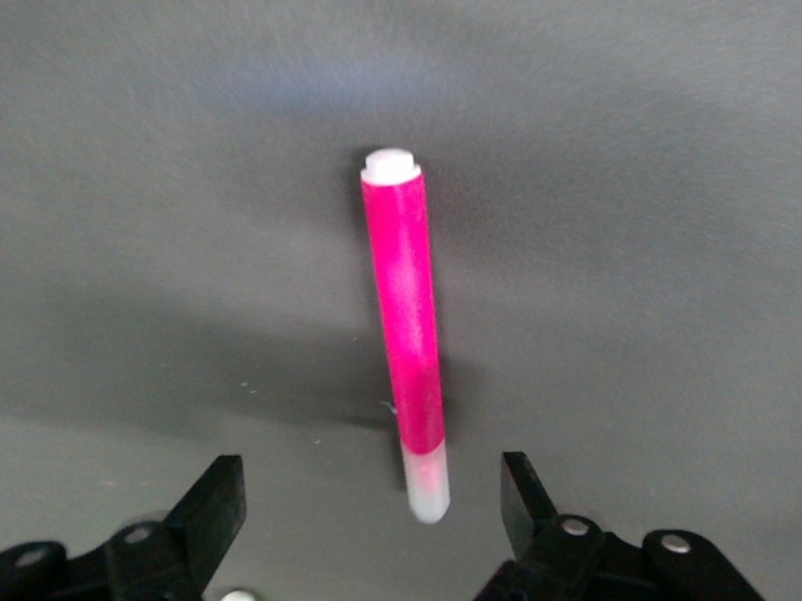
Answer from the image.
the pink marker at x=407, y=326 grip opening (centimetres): 1.7
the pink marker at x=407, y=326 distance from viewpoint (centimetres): 14.5
